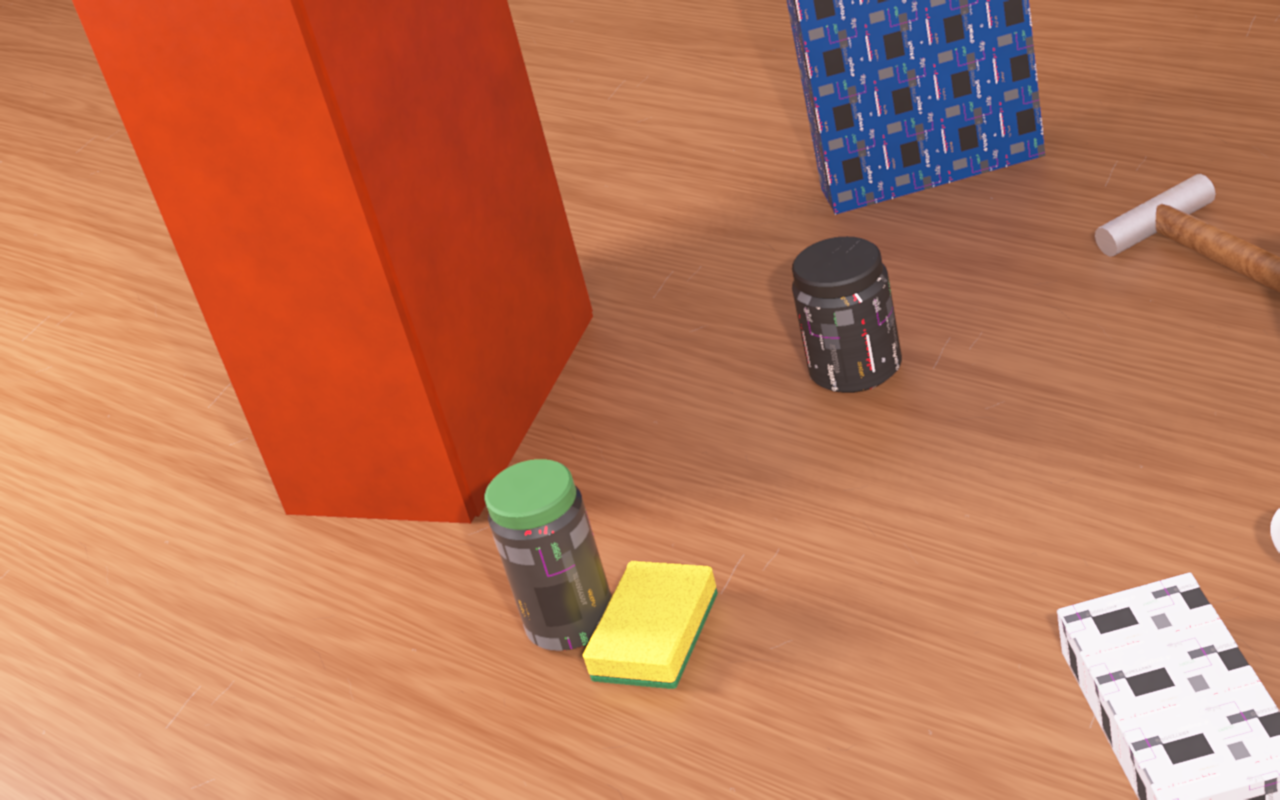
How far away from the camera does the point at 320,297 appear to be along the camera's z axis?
141.7 centimetres

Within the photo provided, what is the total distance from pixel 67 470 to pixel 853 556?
2.415 feet

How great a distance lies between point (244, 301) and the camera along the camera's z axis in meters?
1.444

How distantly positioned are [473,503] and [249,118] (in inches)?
14.13

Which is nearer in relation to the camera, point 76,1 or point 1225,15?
point 76,1

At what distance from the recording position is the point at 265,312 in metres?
1.444

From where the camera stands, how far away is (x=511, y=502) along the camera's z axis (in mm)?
1309

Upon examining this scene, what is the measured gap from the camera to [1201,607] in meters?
1.216

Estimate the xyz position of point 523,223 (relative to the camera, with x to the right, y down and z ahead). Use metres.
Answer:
(-0.096, -0.146, 1.586)

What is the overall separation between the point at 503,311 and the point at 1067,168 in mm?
556

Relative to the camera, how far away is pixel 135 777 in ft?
4.470

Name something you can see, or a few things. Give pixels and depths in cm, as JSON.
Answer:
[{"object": "hammer", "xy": [1189, 232], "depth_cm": 159.1}]

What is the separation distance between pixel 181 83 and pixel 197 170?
0.071 meters

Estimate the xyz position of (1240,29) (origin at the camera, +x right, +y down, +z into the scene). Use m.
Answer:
(0.591, -0.365, 1.894)

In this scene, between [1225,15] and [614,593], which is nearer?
[614,593]

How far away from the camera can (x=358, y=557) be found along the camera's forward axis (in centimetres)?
151.3

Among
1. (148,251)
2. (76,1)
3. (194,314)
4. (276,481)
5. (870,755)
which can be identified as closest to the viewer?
(870,755)

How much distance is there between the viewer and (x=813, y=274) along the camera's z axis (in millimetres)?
1501
